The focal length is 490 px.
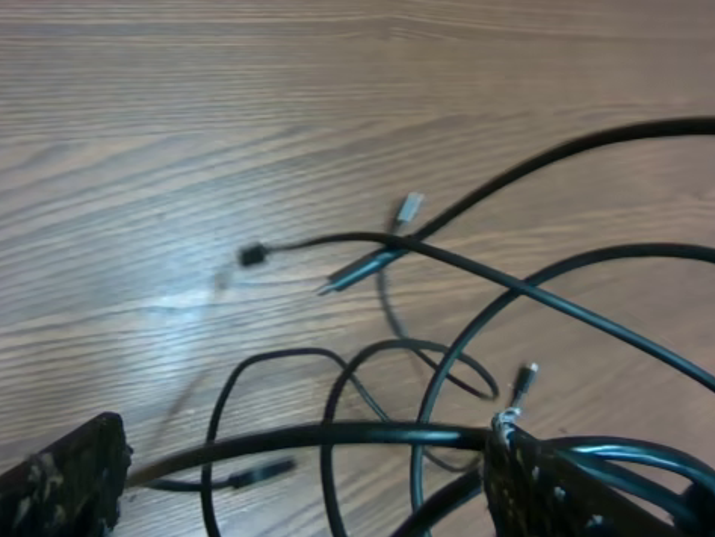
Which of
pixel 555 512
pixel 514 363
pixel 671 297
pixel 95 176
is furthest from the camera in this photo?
pixel 671 297

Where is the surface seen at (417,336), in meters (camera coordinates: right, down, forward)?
(0.051, 0.059, 0.430)

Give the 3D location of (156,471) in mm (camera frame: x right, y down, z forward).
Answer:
(-135, 136, 316)

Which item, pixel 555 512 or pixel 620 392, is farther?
pixel 620 392

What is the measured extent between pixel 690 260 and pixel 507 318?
0.289 metres

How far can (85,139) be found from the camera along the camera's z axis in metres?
0.335

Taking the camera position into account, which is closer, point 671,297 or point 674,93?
point 671,297

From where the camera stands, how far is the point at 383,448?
0.400 meters

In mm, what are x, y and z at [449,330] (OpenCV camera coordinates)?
(81, 55, 445)

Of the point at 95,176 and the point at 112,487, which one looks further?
the point at 95,176

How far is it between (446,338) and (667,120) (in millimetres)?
433

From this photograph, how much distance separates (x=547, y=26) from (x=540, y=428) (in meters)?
0.434

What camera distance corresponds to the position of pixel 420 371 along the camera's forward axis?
0.426 metres

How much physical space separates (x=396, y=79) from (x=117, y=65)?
0.803 ft

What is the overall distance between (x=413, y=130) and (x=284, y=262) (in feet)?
0.595

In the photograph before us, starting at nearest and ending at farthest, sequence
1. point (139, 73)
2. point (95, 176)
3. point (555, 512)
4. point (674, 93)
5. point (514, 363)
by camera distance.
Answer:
1. point (555, 512)
2. point (95, 176)
3. point (139, 73)
4. point (514, 363)
5. point (674, 93)

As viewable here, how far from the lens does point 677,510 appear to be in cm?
12.5

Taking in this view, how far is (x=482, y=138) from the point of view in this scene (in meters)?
0.500

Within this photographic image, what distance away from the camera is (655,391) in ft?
1.800

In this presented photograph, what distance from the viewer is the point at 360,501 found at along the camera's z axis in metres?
0.384

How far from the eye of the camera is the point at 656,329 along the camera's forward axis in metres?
0.565

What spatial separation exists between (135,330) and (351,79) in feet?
0.929

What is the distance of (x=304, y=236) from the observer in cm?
39.9
